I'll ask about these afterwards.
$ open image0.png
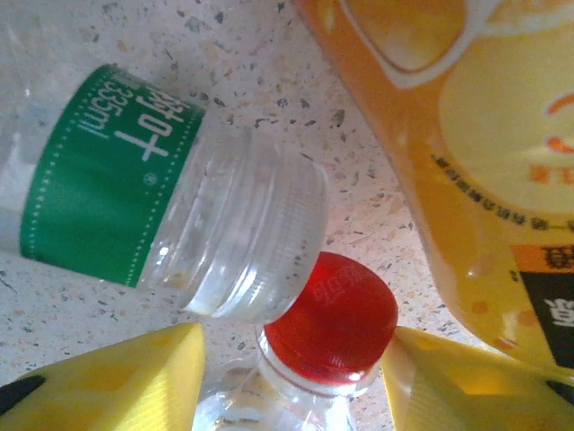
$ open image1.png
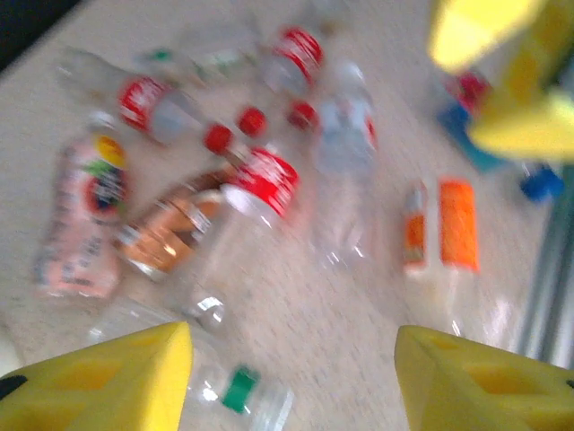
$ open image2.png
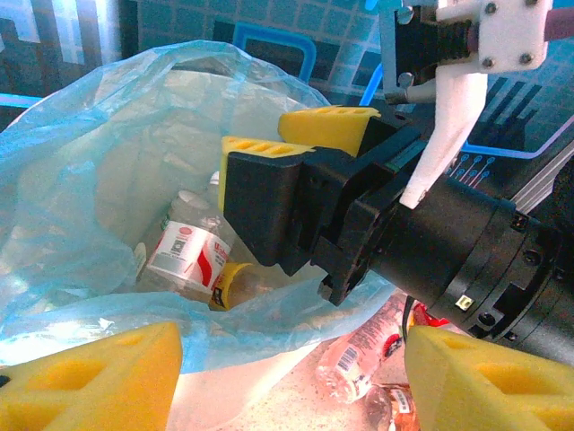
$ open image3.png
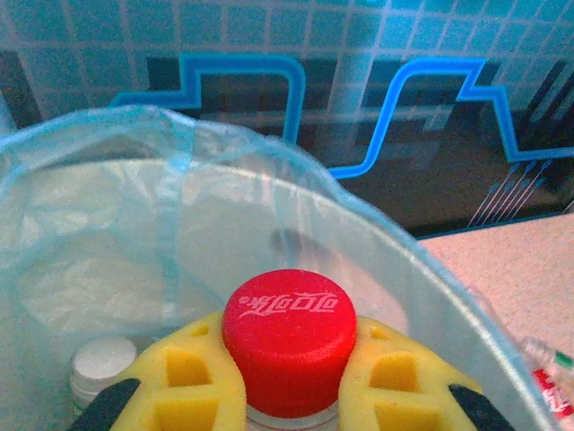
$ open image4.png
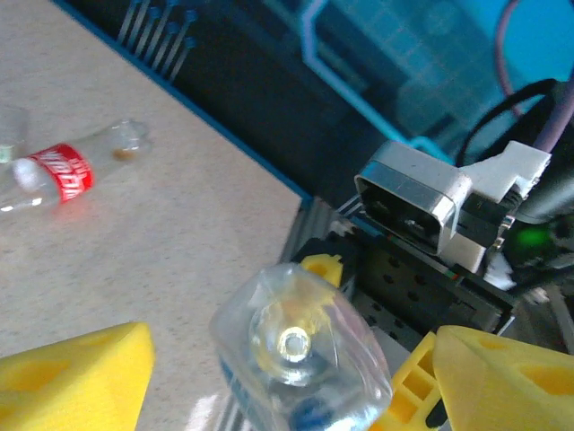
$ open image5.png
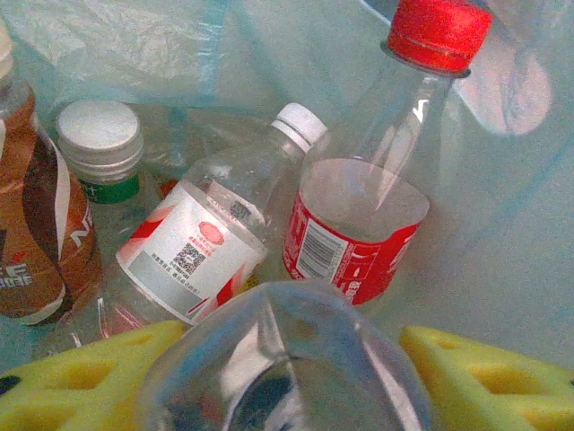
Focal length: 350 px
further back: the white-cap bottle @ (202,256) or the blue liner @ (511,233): the white-cap bottle
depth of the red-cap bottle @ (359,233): 15.3 cm
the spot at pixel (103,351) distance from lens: 7.3 cm
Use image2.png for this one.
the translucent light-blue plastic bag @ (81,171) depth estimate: 24.4 cm
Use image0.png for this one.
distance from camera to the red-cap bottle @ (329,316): 8.1 cm
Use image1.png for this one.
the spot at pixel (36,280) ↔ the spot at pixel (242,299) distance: 17.4 cm
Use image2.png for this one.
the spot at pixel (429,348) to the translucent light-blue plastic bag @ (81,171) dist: 25.0 cm
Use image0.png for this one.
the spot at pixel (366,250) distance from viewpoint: 11.3 cm
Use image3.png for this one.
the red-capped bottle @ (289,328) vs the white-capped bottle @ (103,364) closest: the red-capped bottle
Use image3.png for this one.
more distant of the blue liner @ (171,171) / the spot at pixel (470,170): the spot at pixel (470,170)
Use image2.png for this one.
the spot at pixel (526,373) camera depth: 6.8 cm
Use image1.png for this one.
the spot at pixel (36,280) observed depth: 28.8 cm
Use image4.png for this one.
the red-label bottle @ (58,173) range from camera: 37.3 cm
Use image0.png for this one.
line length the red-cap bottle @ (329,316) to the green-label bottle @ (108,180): 5.5 cm
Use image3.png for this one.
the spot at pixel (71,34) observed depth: 25.5 cm
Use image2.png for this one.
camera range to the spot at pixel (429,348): 7.9 cm
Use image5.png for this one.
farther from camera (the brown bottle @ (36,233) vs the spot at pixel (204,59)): the spot at pixel (204,59)
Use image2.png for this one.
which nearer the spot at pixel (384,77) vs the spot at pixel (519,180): the spot at pixel (384,77)
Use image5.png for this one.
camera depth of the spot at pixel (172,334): 8.3 cm
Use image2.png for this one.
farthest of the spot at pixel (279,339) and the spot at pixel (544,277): the spot at pixel (279,339)
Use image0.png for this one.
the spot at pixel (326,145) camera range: 9.5 cm
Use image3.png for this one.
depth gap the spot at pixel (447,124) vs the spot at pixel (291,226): 26.6 cm
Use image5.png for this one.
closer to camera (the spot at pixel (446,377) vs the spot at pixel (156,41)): the spot at pixel (446,377)
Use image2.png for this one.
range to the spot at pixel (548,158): 78.5 cm
